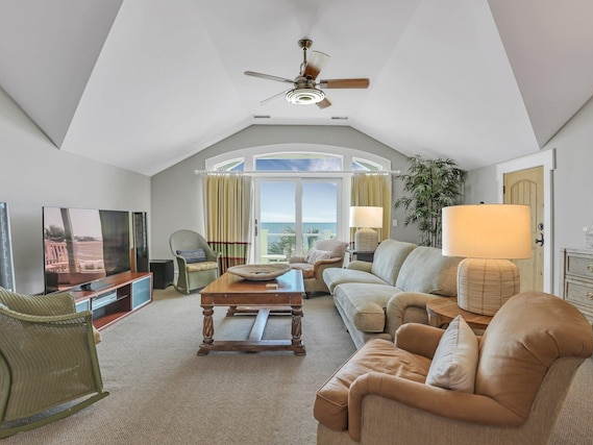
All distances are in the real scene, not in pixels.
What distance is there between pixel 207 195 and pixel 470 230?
15.6 feet

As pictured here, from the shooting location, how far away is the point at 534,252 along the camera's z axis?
12.8 feet

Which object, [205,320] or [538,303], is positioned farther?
[205,320]

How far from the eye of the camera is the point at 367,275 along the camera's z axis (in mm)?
3814

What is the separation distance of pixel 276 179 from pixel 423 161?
2.50 metres

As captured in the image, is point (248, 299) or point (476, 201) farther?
point (476, 201)

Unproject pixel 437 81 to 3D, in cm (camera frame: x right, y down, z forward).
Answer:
(147, -147, 350)

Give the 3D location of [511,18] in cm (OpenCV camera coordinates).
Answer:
(157, -150, 245)

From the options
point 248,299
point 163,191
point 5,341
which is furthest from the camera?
point 163,191

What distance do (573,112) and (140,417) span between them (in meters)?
4.21

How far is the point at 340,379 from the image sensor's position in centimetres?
145

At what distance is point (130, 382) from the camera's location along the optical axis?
2.29 m

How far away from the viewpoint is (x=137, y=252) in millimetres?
4549

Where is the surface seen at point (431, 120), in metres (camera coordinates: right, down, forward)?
(1.75, -1.32, 4.31)

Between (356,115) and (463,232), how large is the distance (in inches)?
155

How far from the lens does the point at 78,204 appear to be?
3.96 m

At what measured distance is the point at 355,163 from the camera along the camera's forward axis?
6.20 meters

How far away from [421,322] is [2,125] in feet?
12.4

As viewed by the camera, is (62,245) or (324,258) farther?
(324,258)

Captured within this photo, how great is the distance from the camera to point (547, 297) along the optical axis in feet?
4.27

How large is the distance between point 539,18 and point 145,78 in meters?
3.34

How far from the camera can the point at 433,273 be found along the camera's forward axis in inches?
103

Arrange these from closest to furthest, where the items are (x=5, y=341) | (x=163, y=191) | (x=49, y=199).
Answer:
1. (x=5, y=341)
2. (x=49, y=199)
3. (x=163, y=191)
